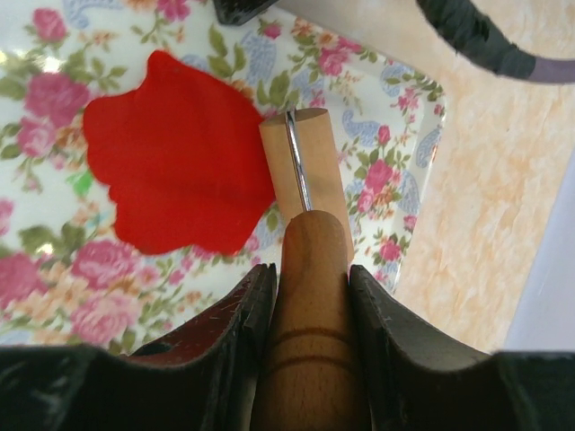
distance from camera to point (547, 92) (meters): 0.359
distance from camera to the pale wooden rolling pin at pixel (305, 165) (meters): 0.210
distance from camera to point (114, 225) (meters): 0.217
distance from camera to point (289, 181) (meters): 0.222
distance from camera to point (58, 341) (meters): 0.221
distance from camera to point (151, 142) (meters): 0.212
